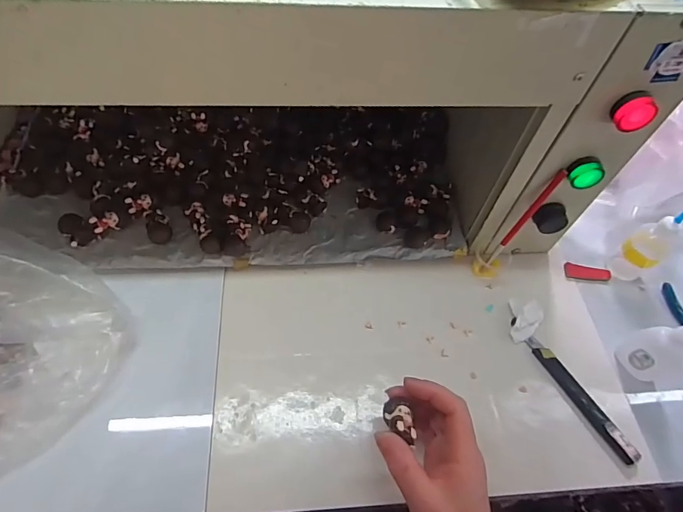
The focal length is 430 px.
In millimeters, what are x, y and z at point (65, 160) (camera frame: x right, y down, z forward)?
(-327, -113, 500)

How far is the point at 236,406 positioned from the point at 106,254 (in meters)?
0.216

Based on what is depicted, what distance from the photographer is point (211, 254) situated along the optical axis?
458mm

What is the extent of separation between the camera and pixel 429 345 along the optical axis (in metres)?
0.439

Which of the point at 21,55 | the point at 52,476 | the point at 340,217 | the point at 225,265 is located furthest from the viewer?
the point at 340,217

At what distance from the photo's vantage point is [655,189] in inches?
19.59

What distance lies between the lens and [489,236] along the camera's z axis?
1.559 feet

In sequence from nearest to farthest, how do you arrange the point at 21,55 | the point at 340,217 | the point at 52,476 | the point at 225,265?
the point at 21,55, the point at 52,476, the point at 225,265, the point at 340,217

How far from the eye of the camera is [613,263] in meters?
0.509

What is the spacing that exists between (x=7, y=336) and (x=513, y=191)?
498 millimetres

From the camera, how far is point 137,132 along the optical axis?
1.749ft

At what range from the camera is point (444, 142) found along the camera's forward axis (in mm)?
544

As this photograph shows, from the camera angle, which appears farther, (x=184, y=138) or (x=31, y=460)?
(x=184, y=138)

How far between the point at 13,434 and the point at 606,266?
62.0 cm

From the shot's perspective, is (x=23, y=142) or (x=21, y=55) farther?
(x=23, y=142)

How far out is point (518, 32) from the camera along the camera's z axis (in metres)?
0.278

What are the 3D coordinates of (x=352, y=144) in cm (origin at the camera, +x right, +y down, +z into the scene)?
(1.3, -13.9, 53.7)

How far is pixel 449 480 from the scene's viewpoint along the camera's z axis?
1.027 feet

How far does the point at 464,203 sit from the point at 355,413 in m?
0.263

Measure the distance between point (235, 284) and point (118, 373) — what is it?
0.450 ft

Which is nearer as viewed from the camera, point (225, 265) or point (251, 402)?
point (251, 402)

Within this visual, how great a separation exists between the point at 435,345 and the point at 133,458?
11.72 inches

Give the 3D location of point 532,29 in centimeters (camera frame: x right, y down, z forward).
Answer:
(12.2, -14.5, 27.7)
